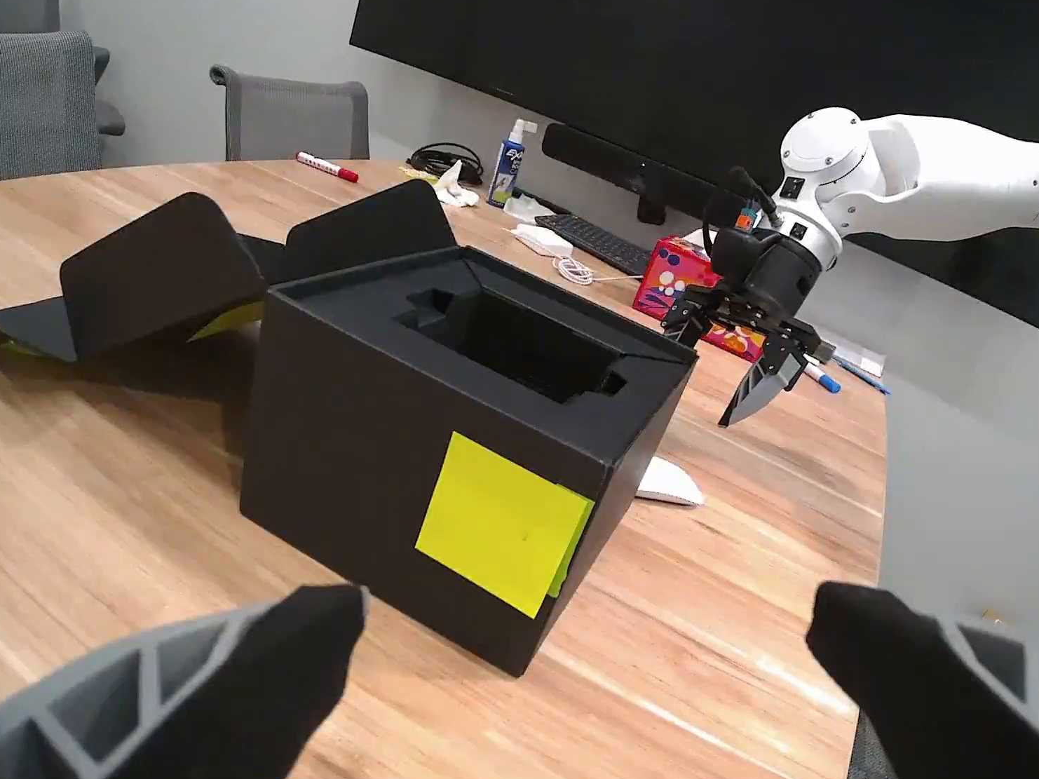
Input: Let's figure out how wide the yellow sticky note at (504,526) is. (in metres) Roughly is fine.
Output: Approximately 0.08 metres.
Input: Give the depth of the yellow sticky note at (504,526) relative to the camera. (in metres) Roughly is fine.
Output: It's 0.35 metres away.
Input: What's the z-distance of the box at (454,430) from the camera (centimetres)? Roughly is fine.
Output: Depth: 34 centimetres.
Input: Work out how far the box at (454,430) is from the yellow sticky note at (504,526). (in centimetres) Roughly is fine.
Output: It comes to 6 centimetres.
